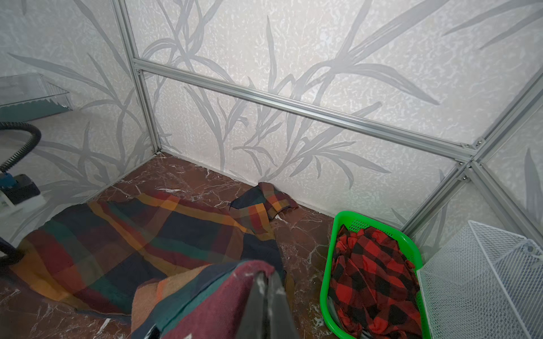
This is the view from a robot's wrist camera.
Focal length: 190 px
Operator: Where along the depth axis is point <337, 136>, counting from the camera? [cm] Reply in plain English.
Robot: The camera sees point <337, 136> at a depth of 65.8 cm.
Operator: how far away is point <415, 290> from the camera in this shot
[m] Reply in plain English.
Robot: From the viewpoint of this photo, point <415, 290> is 0.525 m away.
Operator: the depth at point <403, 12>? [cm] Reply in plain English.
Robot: Looking through the camera, point <403, 12> is about 44.3 cm away.
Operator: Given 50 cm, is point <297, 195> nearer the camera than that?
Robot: No
